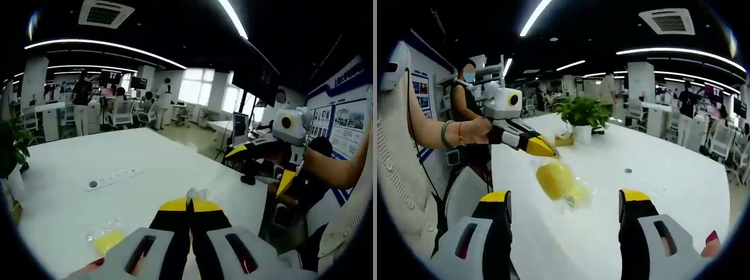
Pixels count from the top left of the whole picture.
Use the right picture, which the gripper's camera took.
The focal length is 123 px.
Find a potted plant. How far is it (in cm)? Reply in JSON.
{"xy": [582, 116], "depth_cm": 78.9}
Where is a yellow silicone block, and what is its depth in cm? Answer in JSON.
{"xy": [554, 179], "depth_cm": 21.0}
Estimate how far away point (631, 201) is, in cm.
7.5
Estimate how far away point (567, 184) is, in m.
0.209
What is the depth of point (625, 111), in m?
4.728
